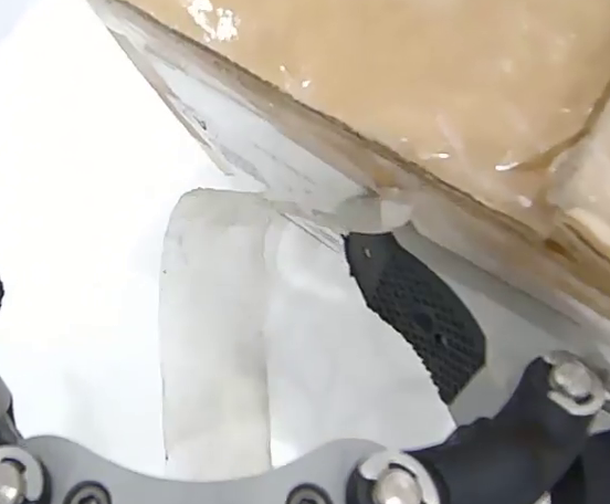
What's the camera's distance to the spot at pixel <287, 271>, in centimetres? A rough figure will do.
26 cm
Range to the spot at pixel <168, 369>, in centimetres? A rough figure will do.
26 cm
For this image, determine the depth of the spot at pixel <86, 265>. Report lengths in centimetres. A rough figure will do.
27 cm
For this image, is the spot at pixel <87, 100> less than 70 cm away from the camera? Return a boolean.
true
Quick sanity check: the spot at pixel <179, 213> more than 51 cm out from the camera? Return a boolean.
false
